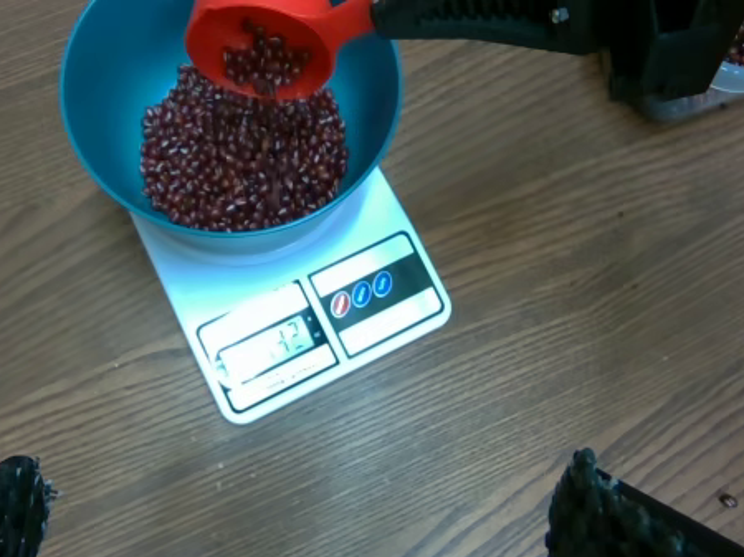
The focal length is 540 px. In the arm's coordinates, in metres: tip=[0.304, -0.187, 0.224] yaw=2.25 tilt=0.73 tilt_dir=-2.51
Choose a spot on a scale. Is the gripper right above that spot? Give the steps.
Scale: at (323, 314)
Spot straight below the gripper: (287, 460)
Offset right in the image ≈ 0.019 m
Offset up in the image ≈ 0.084 m
Image right, in the arm's axes = (cos(yaw), sin(yaw)) = (cos(2.25), sin(2.25)) = (-0.628, 0.778)
Image up, in the arm's axes = (-sin(yaw), cos(yaw)) = (-0.778, -0.628)
Move = offset right × image right + offset up × image up = 0.019 × (-0.628, 0.778) + 0.084 × (-0.778, -0.628) = (-0.077, -0.038) m
Goal = tip + move = (0.304, -0.187) + (-0.077, -0.038) = (0.227, -0.225) m
Distance to move = √((-0.077)² + (-0.038)²) = 0.086 m
Lined up (within 0.02 m)? 0.086 ≥ 0.02, so no
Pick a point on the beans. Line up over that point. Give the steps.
Beans: at (240, 157)
Spot straight below the gripper: (287, 460)
Offset right in the image ≈ -0.031 m
Offset up in the image ≈ 0.164 m
Image right, in the arm's axes = (cos(yaw), sin(yaw)) = (cos(2.25), sin(2.25)) = (-0.628, 0.778)
Image up, in the arm's axes = (-sin(yaw), cos(yaw)) = (-0.778, -0.628)
Move = offset right × image right + offset up × image up = -0.031 × (-0.628, 0.778) + 0.164 × (-0.778, -0.628) = (-0.108, -0.127) m
Goal = tip + move = (0.304, -0.187) + (-0.108, -0.127) = (0.196, -0.314) m
Distance to move = √((-0.108)² + (-0.127)²) = 0.167 m
Lined up to begin with (within 0.02 m)? 0.167 ≥ 0.02, so no
